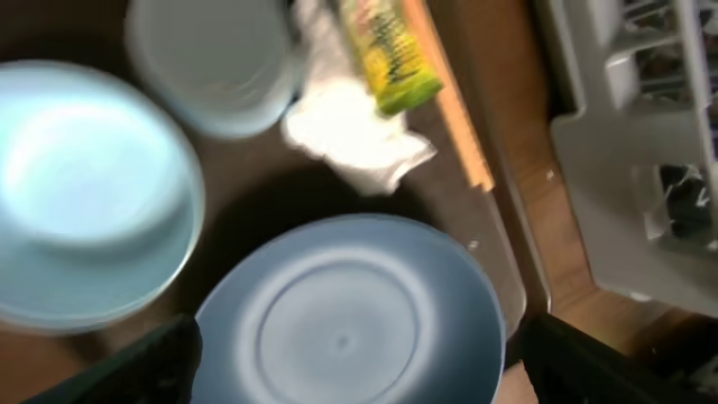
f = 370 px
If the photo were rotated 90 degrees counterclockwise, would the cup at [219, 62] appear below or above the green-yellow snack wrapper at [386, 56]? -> Below
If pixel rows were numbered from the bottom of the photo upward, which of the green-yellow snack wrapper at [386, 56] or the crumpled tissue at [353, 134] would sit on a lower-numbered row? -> The crumpled tissue
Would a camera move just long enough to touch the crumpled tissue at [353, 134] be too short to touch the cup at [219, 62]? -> No
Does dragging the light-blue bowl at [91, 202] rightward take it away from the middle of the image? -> No
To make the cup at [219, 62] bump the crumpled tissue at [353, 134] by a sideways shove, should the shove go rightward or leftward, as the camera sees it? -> Rightward
